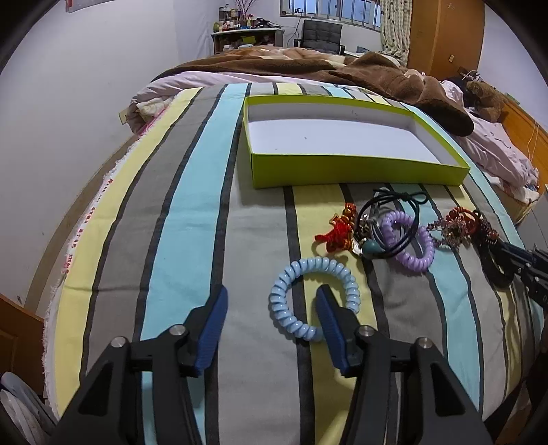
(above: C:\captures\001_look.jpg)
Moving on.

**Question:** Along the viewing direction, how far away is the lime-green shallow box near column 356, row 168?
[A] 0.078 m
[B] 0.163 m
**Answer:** B

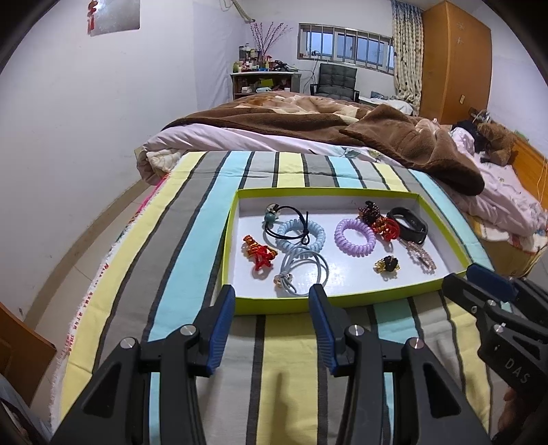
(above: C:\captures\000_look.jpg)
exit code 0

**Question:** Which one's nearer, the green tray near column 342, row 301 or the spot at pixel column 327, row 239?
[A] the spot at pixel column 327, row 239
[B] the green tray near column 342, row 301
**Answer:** B

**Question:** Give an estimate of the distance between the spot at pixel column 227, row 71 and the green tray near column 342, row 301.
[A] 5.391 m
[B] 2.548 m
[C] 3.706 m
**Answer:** B

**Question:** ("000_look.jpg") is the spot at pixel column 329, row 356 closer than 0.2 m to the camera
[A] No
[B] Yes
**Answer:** B

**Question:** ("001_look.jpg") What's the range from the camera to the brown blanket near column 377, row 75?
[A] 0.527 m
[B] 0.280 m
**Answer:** A

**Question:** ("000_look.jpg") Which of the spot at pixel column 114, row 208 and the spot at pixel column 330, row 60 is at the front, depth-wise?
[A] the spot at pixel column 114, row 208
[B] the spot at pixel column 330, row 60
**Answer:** A

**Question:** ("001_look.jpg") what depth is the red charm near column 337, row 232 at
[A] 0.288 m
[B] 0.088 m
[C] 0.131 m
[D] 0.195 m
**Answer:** C

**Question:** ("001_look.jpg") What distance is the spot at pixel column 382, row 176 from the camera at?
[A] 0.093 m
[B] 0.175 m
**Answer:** B

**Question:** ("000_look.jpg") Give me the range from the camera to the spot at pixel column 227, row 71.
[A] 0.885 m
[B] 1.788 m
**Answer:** B

